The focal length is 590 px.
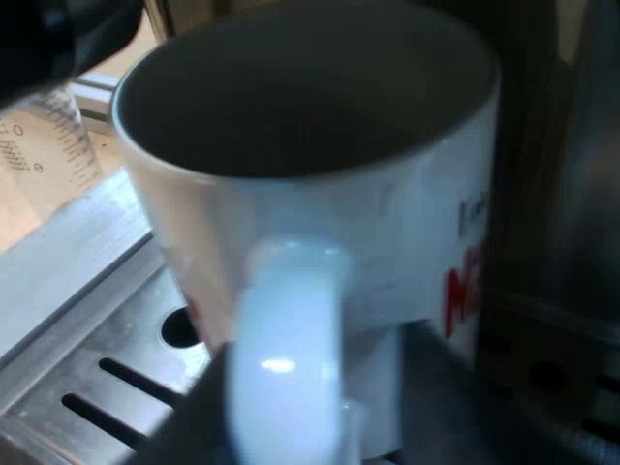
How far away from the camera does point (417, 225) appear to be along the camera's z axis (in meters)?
0.109

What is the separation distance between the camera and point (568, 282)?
17.7 centimetres

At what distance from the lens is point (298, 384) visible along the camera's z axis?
8.1 centimetres

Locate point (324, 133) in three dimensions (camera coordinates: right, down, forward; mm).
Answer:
(1, -31, 168)

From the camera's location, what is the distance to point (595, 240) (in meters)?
0.163

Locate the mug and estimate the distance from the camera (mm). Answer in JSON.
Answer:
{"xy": [320, 155], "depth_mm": 172}

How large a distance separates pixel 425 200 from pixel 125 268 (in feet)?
0.535

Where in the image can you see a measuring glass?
(48, 145)

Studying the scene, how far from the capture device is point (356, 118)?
0.162 metres

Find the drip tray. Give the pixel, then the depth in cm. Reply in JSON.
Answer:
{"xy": [97, 343], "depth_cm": 20.2}

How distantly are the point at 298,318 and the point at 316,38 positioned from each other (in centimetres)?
9.1

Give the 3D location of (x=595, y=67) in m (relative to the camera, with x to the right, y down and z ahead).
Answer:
(0.061, -0.039, 0.133)

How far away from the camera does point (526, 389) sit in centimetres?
17.0

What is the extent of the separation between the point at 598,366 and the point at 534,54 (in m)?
0.093

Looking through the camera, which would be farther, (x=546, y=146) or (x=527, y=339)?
(x=527, y=339)

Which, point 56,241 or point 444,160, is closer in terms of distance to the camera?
point 444,160

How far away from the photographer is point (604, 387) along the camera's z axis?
0.554ft

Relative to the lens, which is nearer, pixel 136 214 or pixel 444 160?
pixel 444 160

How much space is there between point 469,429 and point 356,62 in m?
0.103

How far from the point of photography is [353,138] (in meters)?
0.166
